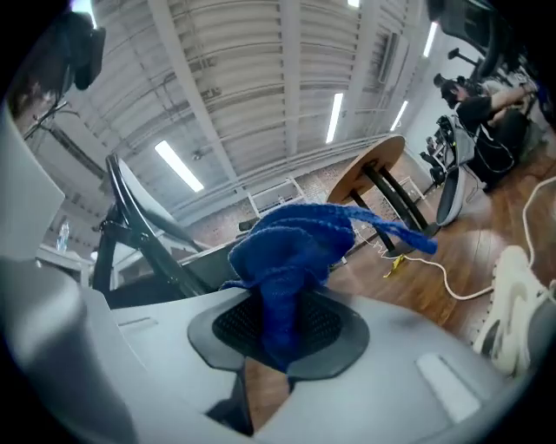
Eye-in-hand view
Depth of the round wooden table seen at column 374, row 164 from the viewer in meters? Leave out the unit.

0.93

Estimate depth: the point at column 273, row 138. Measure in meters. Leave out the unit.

2.80

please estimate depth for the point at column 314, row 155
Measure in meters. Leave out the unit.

3.38

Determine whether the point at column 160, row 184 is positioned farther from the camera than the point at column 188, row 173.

Yes.

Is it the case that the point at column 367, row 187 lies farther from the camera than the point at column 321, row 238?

Yes.

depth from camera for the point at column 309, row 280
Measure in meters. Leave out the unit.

0.08

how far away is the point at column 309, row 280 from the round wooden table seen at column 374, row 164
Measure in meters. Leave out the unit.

1.26

